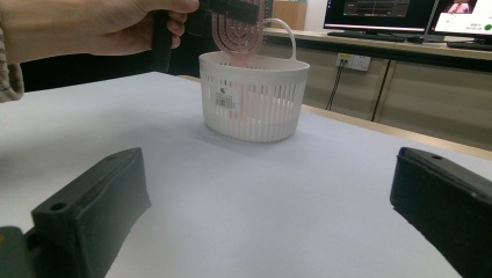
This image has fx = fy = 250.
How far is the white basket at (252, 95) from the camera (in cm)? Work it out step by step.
Actual span ≈ 14.2 cm
Opposite edges: (201, 80), (305, 80)
Apparent span = 305 - 201 = 104 px
Distance = focal length * actual span / apparent span = 250 * 14.2 / 104 = 34.1 cm
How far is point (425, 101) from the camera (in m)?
1.281
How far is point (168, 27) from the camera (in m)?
0.306
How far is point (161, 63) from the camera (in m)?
0.325
